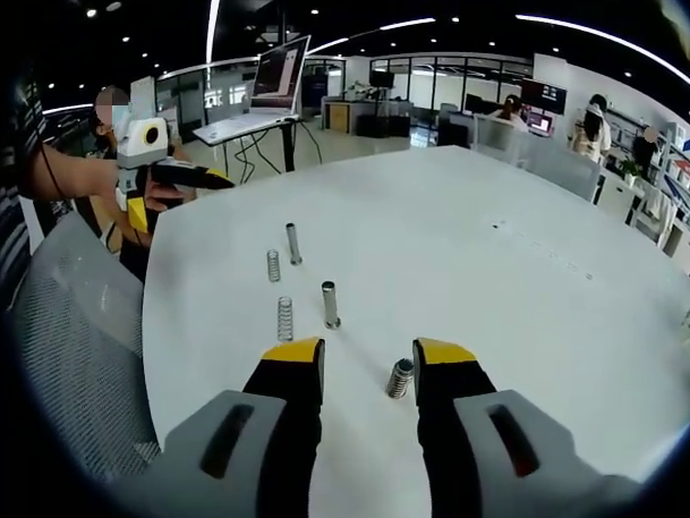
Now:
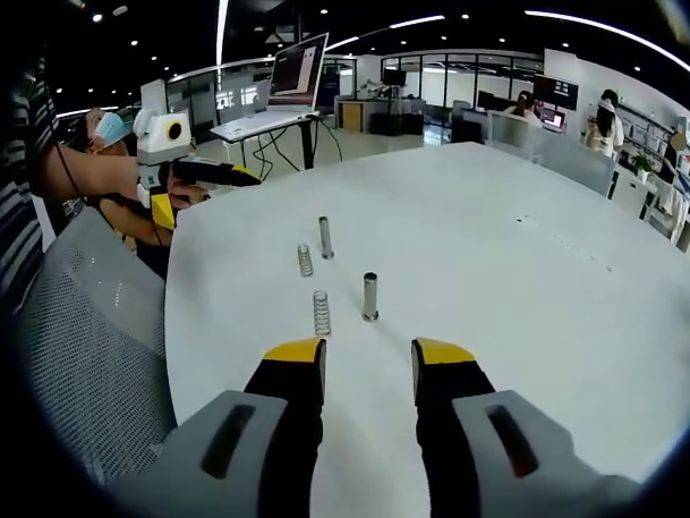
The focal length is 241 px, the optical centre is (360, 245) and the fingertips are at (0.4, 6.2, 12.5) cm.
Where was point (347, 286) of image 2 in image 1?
[312, 292]
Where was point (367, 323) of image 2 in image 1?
[330, 331]
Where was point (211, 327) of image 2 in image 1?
[187, 328]
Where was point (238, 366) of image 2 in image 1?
[210, 369]
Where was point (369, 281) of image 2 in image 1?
[327, 290]
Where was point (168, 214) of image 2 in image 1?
[142, 219]
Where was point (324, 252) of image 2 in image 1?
[292, 258]
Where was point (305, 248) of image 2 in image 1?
[274, 254]
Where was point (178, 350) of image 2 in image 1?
[155, 353]
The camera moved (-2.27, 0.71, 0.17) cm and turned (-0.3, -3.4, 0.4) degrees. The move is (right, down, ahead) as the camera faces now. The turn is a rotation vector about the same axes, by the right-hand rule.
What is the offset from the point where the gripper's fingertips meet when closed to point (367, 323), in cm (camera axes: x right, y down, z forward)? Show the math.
Match in image 1: (330, 331)
Lens distortion: small
With the camera's turn undone = (330, 331) rotated by (0.3, 3.4, -0.4) degrees = (345, 329)
Shift in x = 345 - 367 = -22 px
Pixels from centre = 345 - 360 = -15 px
Depth = (focal length * move right - pixels from centre * move ahead) / shift = (241 * (-2.27) - (-15) * 0.17) / (-22) = (-547.07 - (-2.55)) / (-22) = -544.52 / (-22) = 24.8 cm
Right of the camera ~ 0.8 cm
Down from the camera ~ 8.4 cm
From the fingertips = (right, down, depth) - fingertips = (0.8, 8.4, 24.8) - (0.4, 6.2, 12.5) = (0.4, 2.2, 12.3) cm
Between the fingers? no
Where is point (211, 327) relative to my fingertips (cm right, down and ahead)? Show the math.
Match in image 1: (187, 328)
Lens distortion: too large to triangulate
Estimated depth ~ 22.5 cm
Right of the camera ~ -17.0 cm
Down from the camera ~ 9.4 cm
From the fingertips = (right, down, depth) - fingertips = (-17.0, 9.4, 22.5) - (0.4, 6.2, 12.5) = (-17.4, 3.2, 10.0) cm
Between the fingers? no
